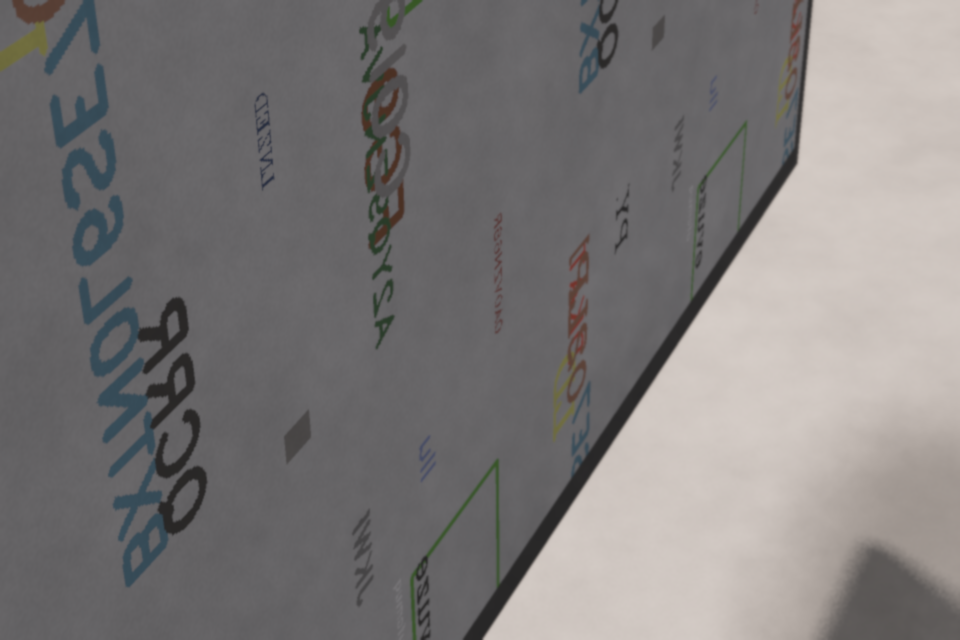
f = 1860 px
depth of the point at x=810, y=473 relative to the point at x=715, y=262, how much more
Use a full sentence.
Answer:
The point at x=810, y=473 is more remote from the camera than the point at x=715, y=262 by 142 mm.
The point at x=484, y=495 is how far from the camera? Use a full sentence.
Answer:
The camera's distance to the point at x=484, y=495 comes out to 430 mm.
From where the camera sits, does the point at x=586, y=455 lie nearer than the point at x=785, y=146? (yes/no)
Answer:
Yes.
depth of the point at x=530, y=543
Use a full sentence.
Answer:
The distance between the lens and the point at x=530, y=543 is 472 mm.
